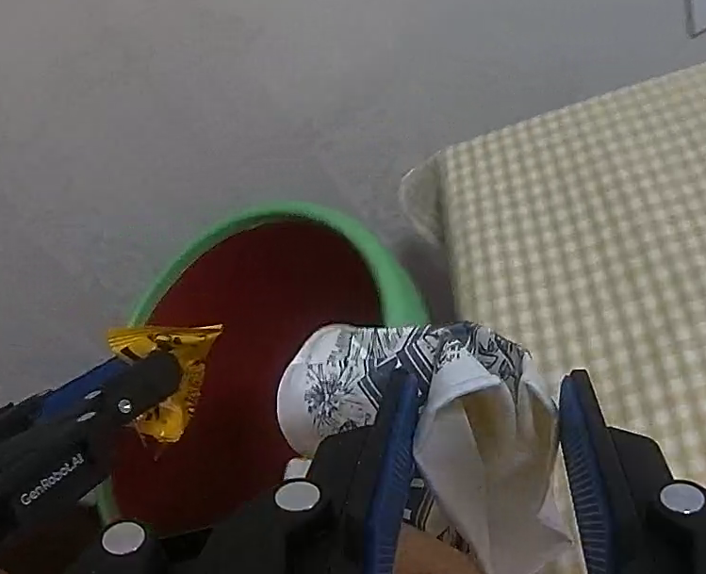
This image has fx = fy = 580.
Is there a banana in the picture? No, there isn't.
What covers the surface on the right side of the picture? It is a checked cloth in pale green and cream.
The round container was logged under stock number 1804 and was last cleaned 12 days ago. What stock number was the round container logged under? The round container was logged under stock number 1804.
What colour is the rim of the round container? Green
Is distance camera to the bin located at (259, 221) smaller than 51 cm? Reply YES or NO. YES
